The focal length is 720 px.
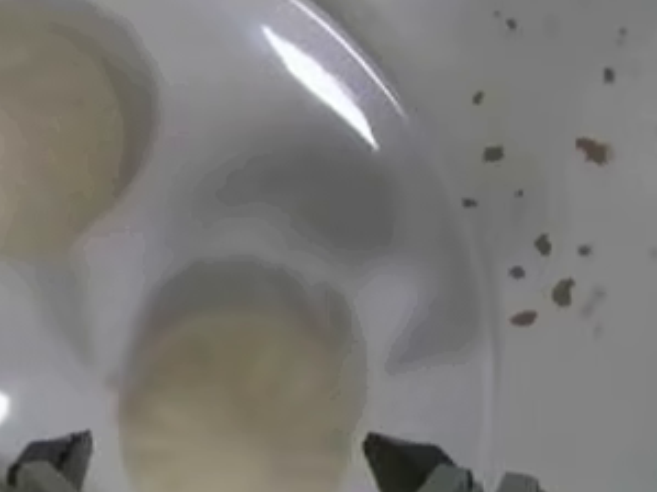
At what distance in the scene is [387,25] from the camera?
11.08 inches

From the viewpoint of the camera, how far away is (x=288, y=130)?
0.846 ft

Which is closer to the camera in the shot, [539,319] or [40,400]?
[40,400]

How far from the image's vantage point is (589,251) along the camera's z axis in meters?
0.31

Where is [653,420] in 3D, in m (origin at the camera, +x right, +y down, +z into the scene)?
(0.128, 0.071, 0.315)

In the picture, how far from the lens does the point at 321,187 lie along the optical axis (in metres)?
0.26

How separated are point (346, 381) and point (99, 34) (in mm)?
151

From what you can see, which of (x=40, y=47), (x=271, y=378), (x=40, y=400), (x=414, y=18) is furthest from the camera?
(x=414, y=18)

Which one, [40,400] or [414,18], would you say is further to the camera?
[414,18]

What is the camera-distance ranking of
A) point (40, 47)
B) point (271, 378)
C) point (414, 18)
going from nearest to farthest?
point (40, 47) → point (271, 378) → point (414, 18)

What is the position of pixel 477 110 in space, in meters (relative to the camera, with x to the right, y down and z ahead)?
(0.055, -0.051, 0.292)

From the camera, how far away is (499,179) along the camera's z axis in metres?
0.29

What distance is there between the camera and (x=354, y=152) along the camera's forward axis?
0.26 meters

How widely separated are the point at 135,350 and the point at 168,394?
20mm

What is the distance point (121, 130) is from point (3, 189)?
0.04 meters

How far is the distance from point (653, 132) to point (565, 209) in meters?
0.05

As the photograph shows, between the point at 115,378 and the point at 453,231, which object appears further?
the point at 453,231

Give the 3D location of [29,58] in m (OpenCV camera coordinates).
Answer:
(-0.090, -0.057, 0.208)

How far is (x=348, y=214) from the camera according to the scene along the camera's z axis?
0.872 ft

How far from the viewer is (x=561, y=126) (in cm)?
30.2

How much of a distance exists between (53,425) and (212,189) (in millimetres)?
102

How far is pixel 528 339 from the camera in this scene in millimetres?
299

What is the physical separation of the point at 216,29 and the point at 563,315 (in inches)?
6.85
